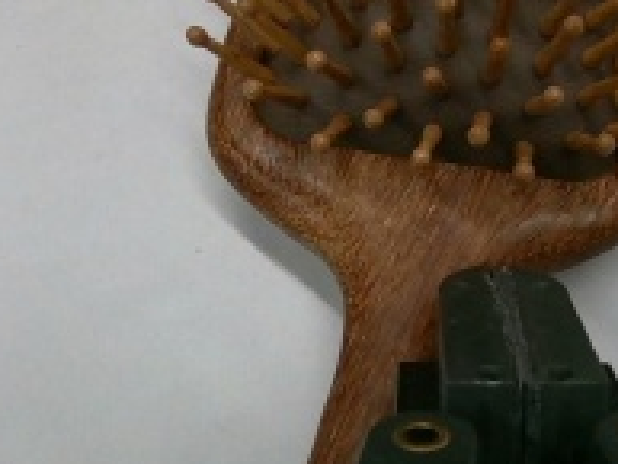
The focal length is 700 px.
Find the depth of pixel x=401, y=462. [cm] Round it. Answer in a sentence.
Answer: Pixel x=401, y=462 lies at roughly 6 cm from the camera.
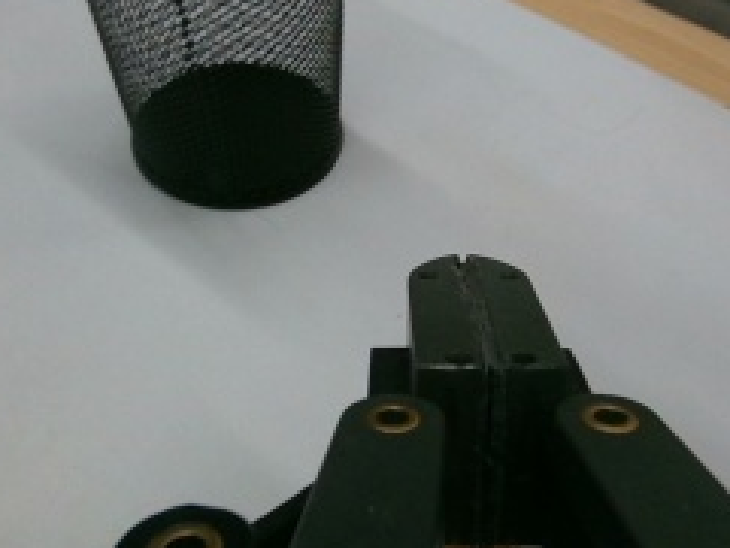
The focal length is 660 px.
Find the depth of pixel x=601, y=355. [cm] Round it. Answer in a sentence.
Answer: Pixel x=601, y=355 lies at roughly 21 cm from the camera.
